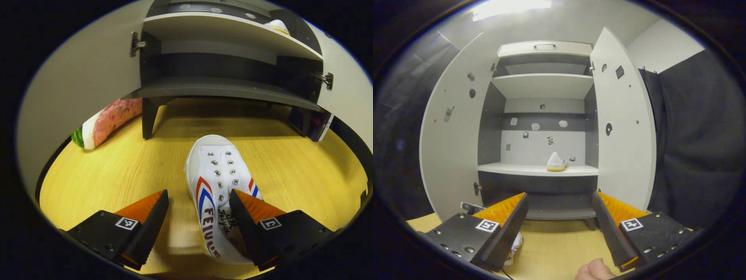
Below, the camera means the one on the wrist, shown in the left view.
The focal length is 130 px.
(1) What's the depth to the white shoe @ (219, 202), in cm?
Solution: The estimated depth of the white shoe @ (219, 202) from the camera is 12.9 cm.
(2) Order the spot at (133, 198) and the spot at (251, 207) by distance to the camera: which is closest?
Solution: Comparing how far the spot at (133, 198) and the spot at (251, 207) are from the camera, the nearer is the spot at (251, 207).
(3) At what distance from the camera does the spot at (127, 135) appear, in cm?
Solution: The depth of the spot at (127, 135) is 32.2 cm.
